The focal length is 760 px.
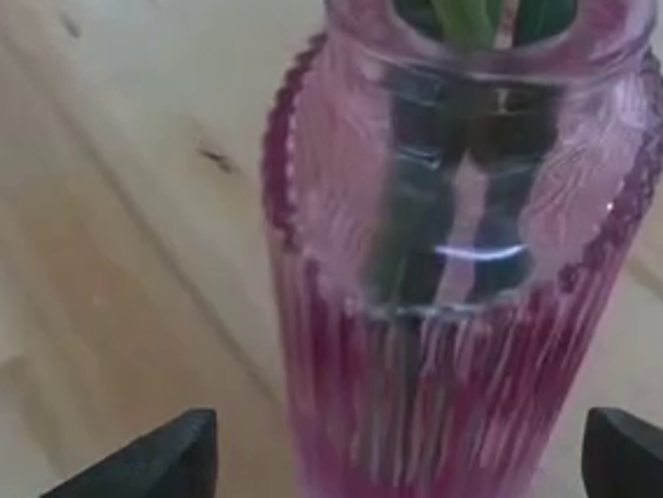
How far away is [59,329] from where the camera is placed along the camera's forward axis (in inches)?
5.95

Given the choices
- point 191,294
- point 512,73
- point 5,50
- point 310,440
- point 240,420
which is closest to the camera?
point 512,73

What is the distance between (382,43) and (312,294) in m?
0.026

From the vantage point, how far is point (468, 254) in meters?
0.074

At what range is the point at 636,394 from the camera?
0.139 m

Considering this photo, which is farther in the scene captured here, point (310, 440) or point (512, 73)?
point (310, 440)

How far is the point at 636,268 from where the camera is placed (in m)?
0.159

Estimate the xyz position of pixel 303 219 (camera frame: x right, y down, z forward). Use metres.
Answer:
(-0.003, -0.003, 0.079)

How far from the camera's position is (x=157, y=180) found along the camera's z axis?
0.180m

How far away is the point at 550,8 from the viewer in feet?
0.232

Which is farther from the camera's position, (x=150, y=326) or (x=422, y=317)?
(x=150, y=326)

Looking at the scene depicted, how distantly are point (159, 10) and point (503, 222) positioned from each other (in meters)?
0.183

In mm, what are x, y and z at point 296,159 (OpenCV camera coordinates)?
(-4, -10, 83)

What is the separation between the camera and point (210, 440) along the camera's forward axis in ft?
0.327

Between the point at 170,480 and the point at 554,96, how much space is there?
2.19 inches

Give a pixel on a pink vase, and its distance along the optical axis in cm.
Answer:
(468, 254), 7.4 cm

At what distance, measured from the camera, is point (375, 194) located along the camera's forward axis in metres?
0.077

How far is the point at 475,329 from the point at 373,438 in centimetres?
2.4
